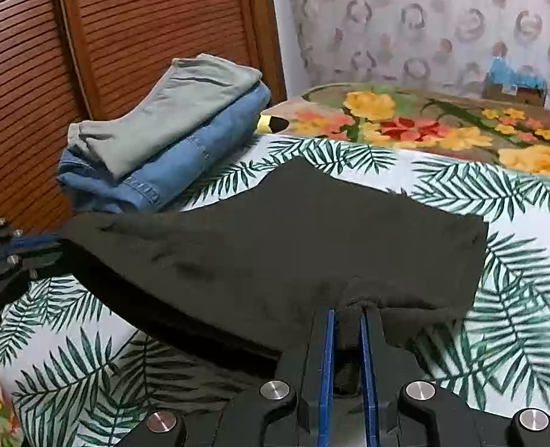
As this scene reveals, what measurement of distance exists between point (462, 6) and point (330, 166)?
172.9 centimetres

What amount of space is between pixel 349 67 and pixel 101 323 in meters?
2.137

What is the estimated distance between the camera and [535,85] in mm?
1377

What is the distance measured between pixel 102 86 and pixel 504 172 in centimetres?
90.8

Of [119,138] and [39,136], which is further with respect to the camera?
[39,136]

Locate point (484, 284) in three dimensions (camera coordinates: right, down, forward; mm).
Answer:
(153, 46, 240)

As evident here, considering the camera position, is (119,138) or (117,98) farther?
(117,98)

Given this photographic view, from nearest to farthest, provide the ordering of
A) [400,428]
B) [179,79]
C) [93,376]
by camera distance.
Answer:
1. [400,428]
2. [93,376]
3. [179,79]

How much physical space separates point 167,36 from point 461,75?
1533 mm

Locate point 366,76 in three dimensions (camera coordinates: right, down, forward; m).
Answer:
(0.517, -0.878, 2.034)

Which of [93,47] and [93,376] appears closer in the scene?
[93,376]

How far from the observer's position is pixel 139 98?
37.21 inches

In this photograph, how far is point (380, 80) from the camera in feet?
6.556

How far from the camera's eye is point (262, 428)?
70mm

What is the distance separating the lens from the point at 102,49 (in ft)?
2.629

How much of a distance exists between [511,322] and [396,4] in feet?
6.532

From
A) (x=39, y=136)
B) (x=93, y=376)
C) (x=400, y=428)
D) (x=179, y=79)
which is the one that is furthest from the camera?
(x=39, y=136)

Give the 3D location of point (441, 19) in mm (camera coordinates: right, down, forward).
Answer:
(821, -1089, 1587)

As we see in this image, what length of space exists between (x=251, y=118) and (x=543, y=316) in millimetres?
392

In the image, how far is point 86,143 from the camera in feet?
1.283

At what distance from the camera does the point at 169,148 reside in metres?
0.394

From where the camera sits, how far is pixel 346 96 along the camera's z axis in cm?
130.6

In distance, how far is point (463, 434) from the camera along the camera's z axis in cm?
5.7
